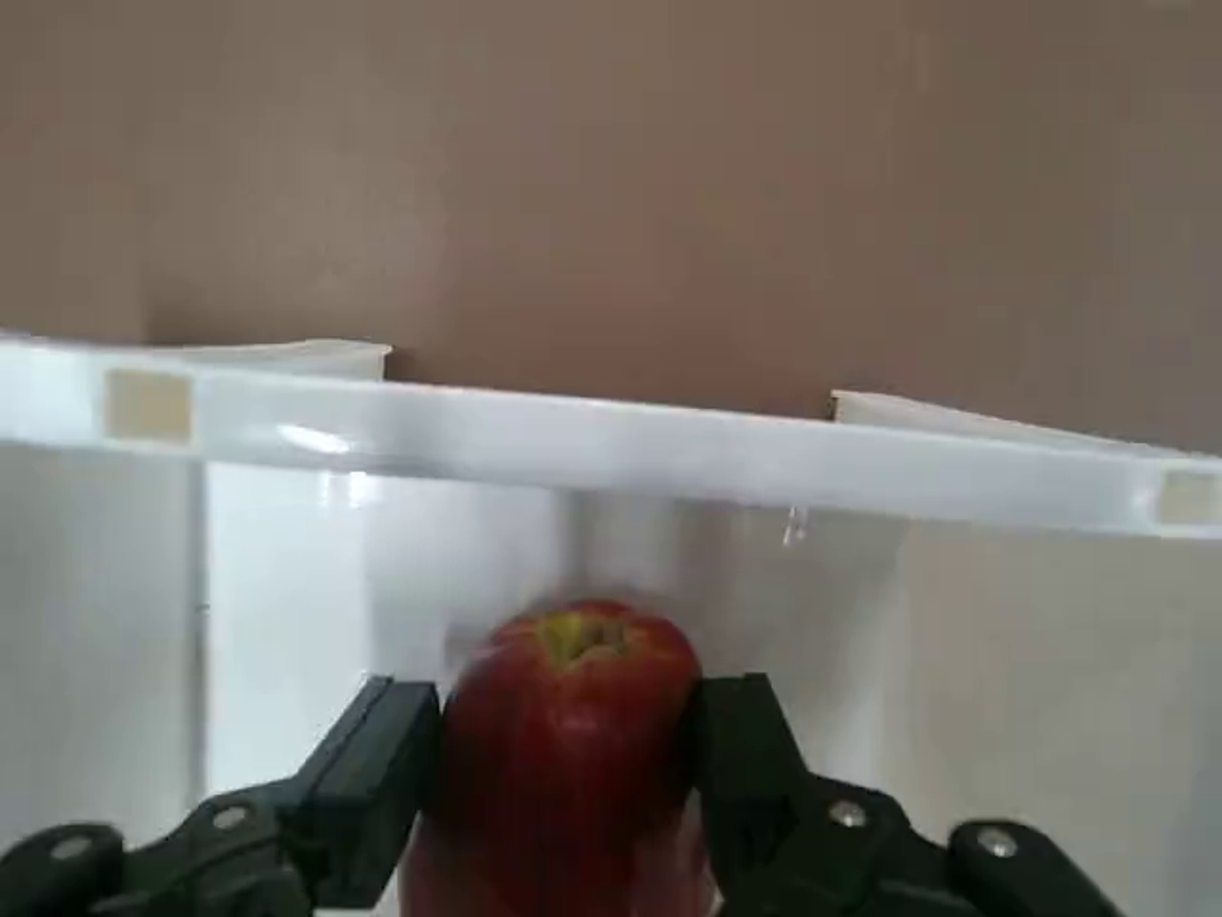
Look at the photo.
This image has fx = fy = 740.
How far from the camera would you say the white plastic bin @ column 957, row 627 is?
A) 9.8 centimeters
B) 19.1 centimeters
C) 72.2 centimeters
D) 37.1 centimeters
B)

